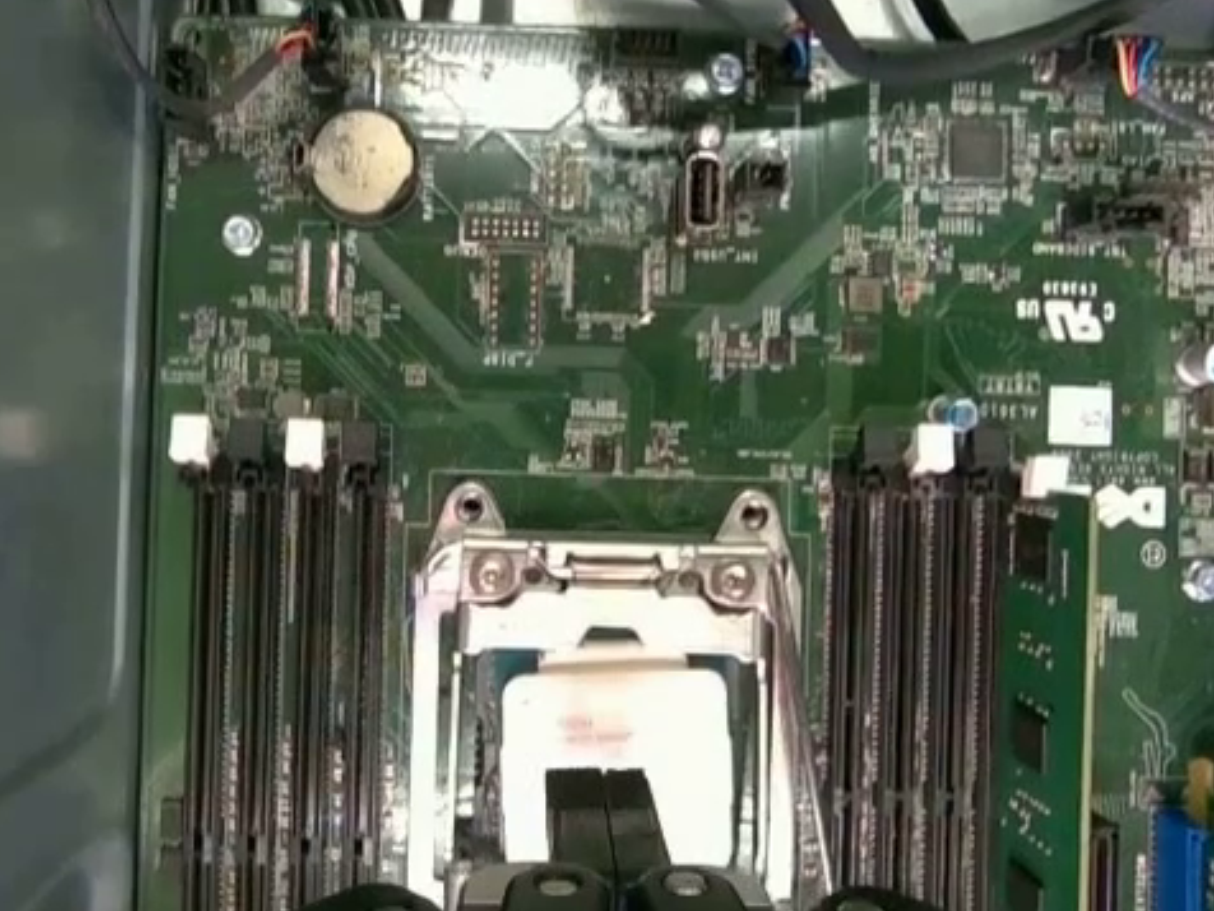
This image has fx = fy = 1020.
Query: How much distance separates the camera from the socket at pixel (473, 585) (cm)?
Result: 19.3 cm
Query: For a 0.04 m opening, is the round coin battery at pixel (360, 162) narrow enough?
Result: yes
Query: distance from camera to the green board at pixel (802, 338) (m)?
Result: 0.202 m
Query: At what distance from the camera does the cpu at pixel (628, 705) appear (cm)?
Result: 19.0 cm
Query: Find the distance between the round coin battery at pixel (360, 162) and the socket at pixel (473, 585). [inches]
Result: 3.3 in
